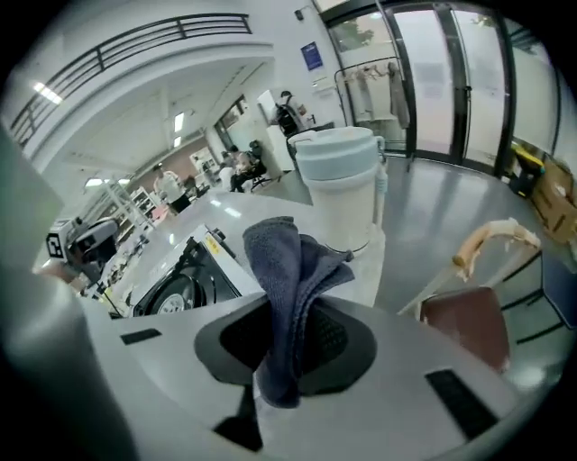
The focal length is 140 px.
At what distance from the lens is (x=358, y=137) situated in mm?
98

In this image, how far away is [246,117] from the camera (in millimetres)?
2549

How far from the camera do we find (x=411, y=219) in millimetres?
1012

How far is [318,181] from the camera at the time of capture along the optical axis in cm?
12.9

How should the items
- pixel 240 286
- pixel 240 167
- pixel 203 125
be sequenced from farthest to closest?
pixel 203 125
pixel 240 167
pixel 240 286

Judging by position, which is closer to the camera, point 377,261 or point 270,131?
point 377,261

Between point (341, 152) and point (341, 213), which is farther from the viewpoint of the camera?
point (341, 213)

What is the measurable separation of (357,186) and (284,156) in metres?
2.894

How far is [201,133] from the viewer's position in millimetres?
4478

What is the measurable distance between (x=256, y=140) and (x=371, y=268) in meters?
3.544

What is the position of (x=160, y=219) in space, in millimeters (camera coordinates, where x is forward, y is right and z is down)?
(2520, -2984, -168)

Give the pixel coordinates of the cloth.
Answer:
[287,281]

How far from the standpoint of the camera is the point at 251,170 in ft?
9.838

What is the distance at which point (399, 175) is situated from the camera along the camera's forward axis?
4.810 ft

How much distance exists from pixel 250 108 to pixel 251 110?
69 mm

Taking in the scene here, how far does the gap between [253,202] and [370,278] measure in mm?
431

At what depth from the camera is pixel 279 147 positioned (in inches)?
100.35

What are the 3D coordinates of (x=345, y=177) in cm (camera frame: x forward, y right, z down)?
(11.4, 5.1, -4.4)
